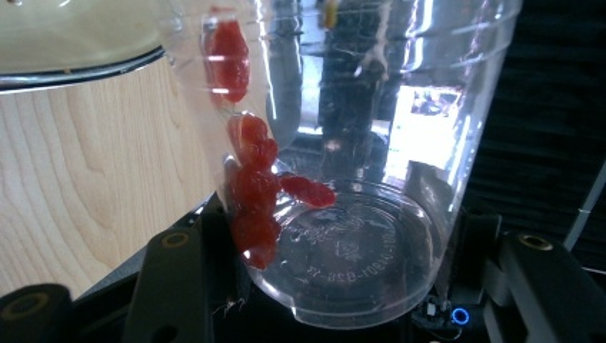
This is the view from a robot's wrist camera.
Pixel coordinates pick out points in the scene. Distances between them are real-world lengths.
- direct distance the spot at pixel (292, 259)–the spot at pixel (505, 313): 5 cm.
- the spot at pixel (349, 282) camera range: 8 cm.
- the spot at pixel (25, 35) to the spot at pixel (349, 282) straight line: 11 cm.
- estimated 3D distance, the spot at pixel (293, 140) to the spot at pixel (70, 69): 6 cm.
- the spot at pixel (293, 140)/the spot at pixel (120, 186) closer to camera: The spot at pixel (293, 140).
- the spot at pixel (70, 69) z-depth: 8 cm.
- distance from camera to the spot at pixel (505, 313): 7 cm.
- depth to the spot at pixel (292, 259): 8 cm.
